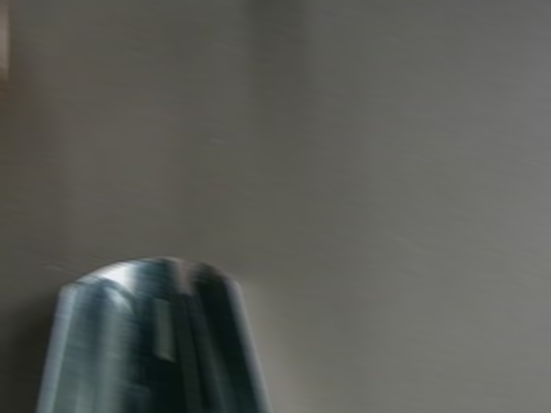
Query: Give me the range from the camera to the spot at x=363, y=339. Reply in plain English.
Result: The z-distance from the camera to the spot at x=363, y=339 is 15.3in.
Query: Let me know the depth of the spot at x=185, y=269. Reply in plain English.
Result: The z-distance from the camera to the spot at x=185, y=269 is 15.5in.
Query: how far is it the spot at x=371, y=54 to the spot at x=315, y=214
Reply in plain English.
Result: The actual distance between the spot at x=371, y=54 and the spot at x=315, y=214 is close to 3.0in.
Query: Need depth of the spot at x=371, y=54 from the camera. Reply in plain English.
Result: Along the camera's viewing axis, the spot at x=371, y=54 is 15.9in out.
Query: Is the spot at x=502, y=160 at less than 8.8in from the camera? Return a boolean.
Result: false
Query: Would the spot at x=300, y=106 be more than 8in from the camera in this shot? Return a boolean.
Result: true
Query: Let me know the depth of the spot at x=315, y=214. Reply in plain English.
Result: The spot at x=315, y=214 appears at a camera distance of 15.6in.
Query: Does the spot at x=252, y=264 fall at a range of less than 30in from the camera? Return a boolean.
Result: true
